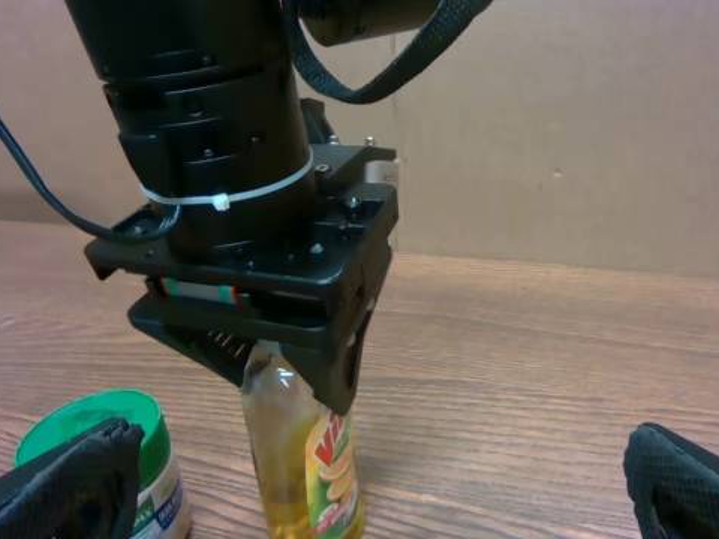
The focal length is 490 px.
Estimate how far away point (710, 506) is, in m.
0.07
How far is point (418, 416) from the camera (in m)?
0.37
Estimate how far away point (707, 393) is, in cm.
38.8
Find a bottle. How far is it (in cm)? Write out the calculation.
Position in the image: (300, 434)
Opposite edges: (252, 448), (351, 433)
Size in the image = sqrt((351 - 252)^2 + (448 - 433)^2) = 100 px
Real size: about 4.7 cm
Distance from the camera = focal length * real size / size in the image = 490 * 4.7 / 100 = 23.0 cm
